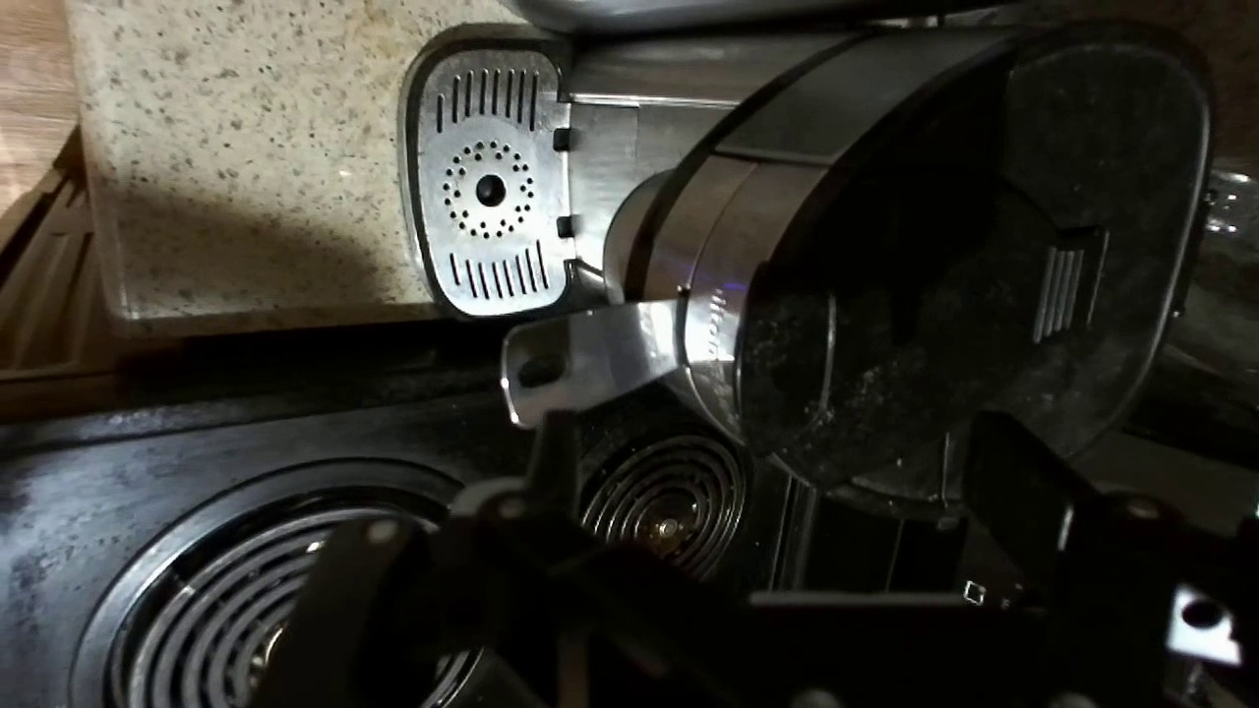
Prompt: Now determine: the flat silver handle seen at (614, 355) or the drip tray seen at (491, 235), which is farther from the camera?
Response: drip tray

Prompt: Judging by the image, how wide do you think the flat silver handle seen at (614, 355) is? [cm] Leave out the unit.
Response: 2.5

